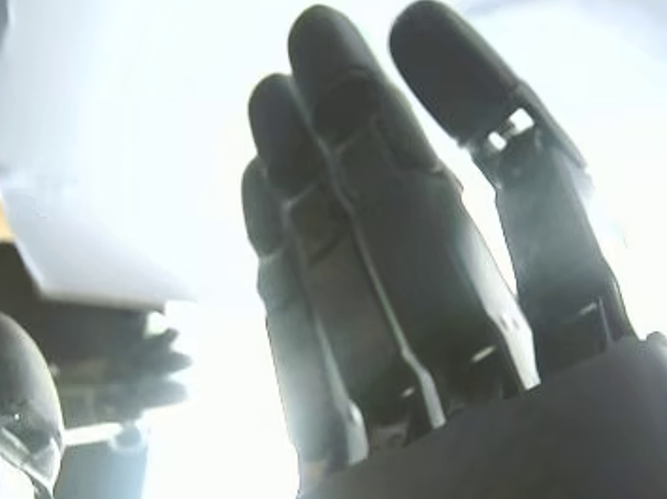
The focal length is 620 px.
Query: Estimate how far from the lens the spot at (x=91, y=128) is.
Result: About 19.6 centimetres.
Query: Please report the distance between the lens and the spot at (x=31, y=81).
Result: About 18.5 centimetres.
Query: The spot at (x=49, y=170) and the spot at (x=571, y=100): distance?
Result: About 25.1 centimetres.
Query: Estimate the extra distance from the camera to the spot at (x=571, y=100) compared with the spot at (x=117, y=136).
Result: About 12.4 centimetres.
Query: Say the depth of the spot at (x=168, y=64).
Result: About 21.5 centimetres.
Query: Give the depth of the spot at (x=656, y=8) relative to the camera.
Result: About 30.1 centimetres.
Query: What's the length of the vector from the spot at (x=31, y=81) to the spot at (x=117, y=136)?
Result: About 2.7 centimetres.
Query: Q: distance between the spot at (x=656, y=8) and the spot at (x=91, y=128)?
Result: About 25.8 centimetres.
